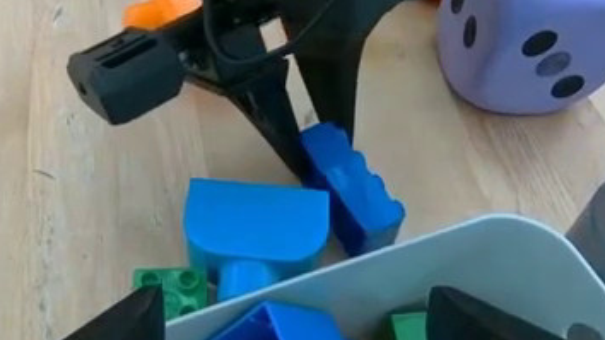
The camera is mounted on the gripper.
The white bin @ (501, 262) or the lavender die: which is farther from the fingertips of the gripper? lavender die
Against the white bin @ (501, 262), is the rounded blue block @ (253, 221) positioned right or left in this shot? left
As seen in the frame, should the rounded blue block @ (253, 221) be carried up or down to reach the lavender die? up
